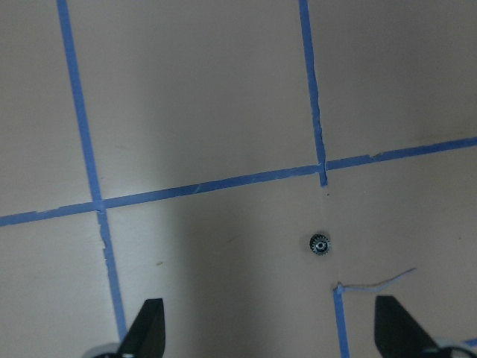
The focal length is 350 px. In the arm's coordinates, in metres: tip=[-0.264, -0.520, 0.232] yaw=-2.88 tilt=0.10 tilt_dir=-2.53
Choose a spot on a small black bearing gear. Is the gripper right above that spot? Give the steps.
Small black bearing gear: at (320, 244)
Going straight down, the gripper lands at: (234, 217)
Gap right in the image: about 0.096 m
Gap up in the image: about -0.033 m
Image right, in the arm's axes = (cos(yaw), sin(yaw)) = (cos(-2.88), sin(-2.88)) = (-0.966, -0.259)
Image up, in the arm's axes = (-sin(yaw), cos(yaw)) = (0.259, -0.966)
Move = gap right * image right + gap up * image up = 0.096 * (-0.966, -0.259) + (-0.033) * (0.259, -0.966) = (-0.101, 0.007) m
Goal = tip + move = (-0.264, -0.520) + (-0.101, 0.007) = (-0.365, -0.513) m
Length of the move = sqrt((-0.101)^2 + 0.007^2) = 0.101 m
Lined up (within 0.02 m)? 0.101 >= 0.02, so no
